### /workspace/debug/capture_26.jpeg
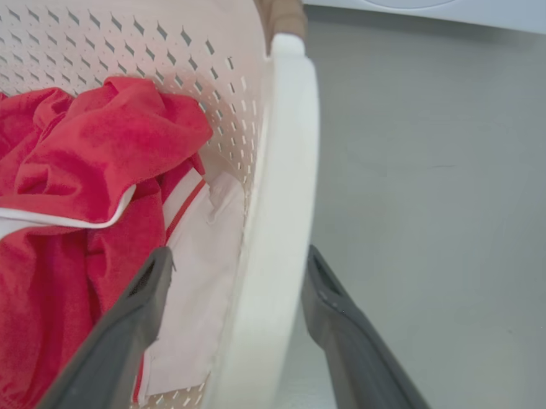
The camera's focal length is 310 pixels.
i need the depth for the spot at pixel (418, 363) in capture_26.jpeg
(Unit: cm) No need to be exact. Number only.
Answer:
20
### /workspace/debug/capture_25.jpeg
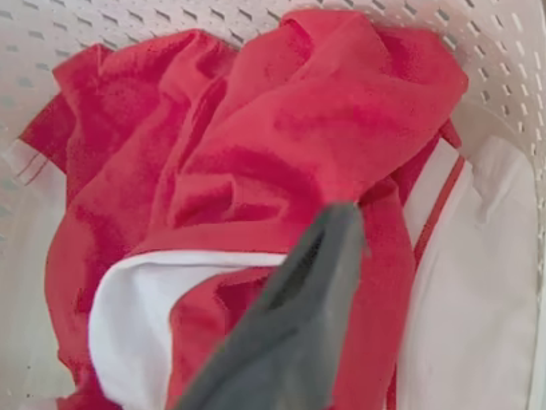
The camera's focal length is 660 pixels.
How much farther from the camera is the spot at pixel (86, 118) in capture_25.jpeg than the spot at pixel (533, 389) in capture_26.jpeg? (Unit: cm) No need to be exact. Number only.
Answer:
9
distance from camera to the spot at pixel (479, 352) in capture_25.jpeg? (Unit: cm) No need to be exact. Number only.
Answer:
22
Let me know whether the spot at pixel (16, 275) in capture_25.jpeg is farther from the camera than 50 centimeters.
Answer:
Nope
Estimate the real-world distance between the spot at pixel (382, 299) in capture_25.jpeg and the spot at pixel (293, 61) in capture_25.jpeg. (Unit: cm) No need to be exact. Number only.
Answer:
8
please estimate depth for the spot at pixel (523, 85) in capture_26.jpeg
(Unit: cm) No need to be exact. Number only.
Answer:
23
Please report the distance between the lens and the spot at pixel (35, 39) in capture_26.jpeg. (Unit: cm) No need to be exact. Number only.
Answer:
14
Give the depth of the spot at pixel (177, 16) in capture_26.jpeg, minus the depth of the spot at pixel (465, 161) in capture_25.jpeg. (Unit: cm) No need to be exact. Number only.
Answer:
-11
